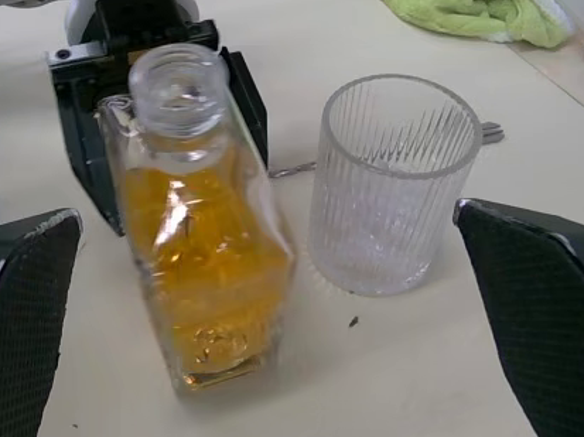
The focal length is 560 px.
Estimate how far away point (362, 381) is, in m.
0.259
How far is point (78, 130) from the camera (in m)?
0.242
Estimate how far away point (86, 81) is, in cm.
24.4
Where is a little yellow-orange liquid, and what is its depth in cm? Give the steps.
Position in the image: (218, 267)
Opposite edges: (145, 284), (285, 244)
Span in the image = √((285 - 145)² + (284 - 244)²) = 146 px
Physical span ≈ 5.3 cm
Distance from the camera = focal length · physical span / span in the image = 560 · 5.3 / 146 = 20.3 cm
